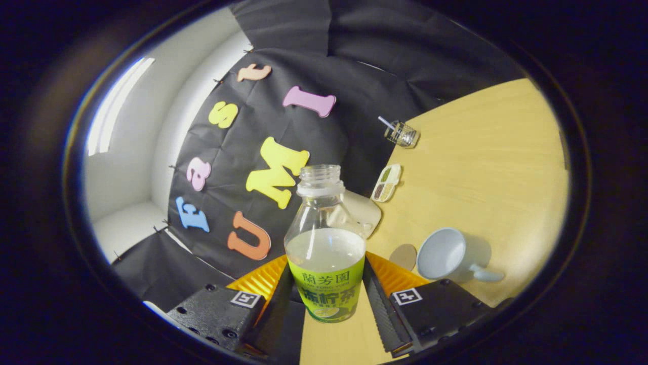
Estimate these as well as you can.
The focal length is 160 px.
What's the length of the vector from the spot at (428, 182) to the bottle at (325, 248)?
[1] 139.2 cm
[2] 40.8 cm
[3] 22.1 cm
[4] 75.3 cm
Answer: 2
Let me know the depth of the round coaster at (403, 256).
[1] 21.3 cm
[2] 50.1 cm
[3] 32.7 cm
[4] 76.9 cm
Answer: 3
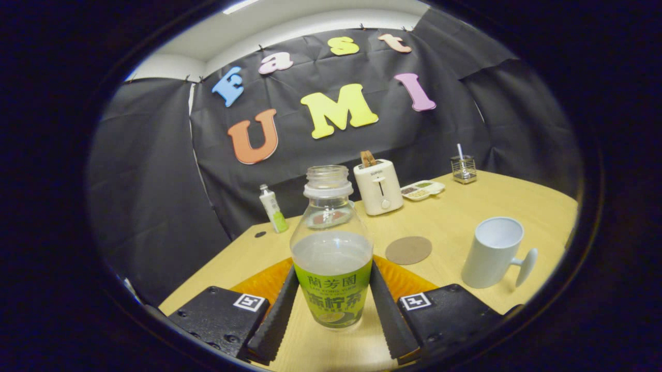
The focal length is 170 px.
What's the length of the vector from the table at (466, 206) to the open bottle at (332, 248)?
[1] 93.8 cm
[2] 43.8 cm
[3] 200.6 cm
[4] 20.5 cm
Answer: 2
Let me know the depth of the spot at (398, 163).
[1] 75.7 cm
[2] 128.7 cm
Answer: 1
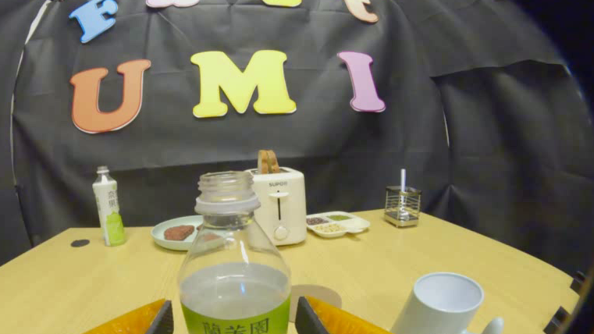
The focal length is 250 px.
What's the length of the vector from the bottle at (234, 299) to the pale wooden table at (104, 282)?
[1] 77.0 cm
[2] 35.2 cm
Answer: 2
Let me know the depth of the spot at (144, 184).
[1] 39.9 cm
[2] 65.6 cm
Answer: 2
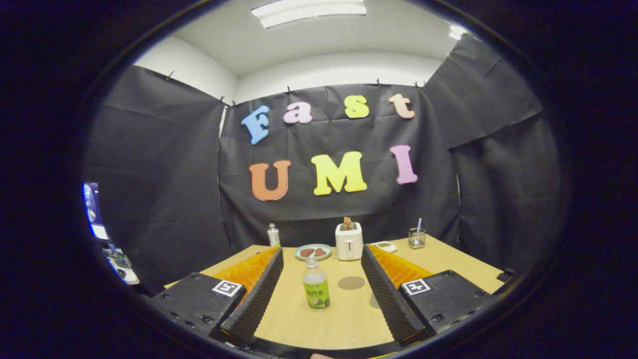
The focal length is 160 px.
What's the length of the vector from the round brown coaster at (352, 282) to the pale plate at (298, 255)?
[1] 67.8 cm
[2] 33.7 cm
Answer: 2
Let me know the depth of the white toaster at (349, 241).
[1] 106.3 cm
[2] 25.2 cm
[3] 40.7 cm
[4] 65.8 cm
Answer: 4
